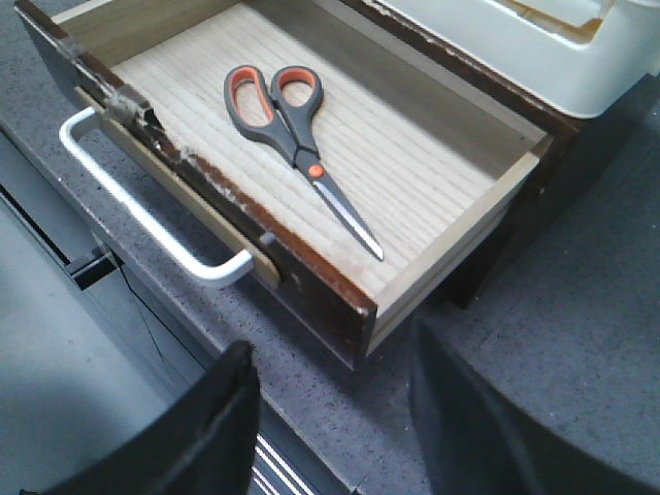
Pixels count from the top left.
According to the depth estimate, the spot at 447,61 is 30.4 centimetres from the camera.
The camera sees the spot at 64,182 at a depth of 48.1 centimetres.
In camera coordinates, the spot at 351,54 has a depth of 42.2 centimetres.
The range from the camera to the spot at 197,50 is 42.2 centimetres.
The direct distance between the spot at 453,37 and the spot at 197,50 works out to 22.2 centimetres.
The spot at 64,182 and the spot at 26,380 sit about 95.0 centimetres from each other.
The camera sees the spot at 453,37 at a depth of 30.0 centimetres.
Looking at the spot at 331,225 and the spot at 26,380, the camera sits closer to the spot at 331,225.
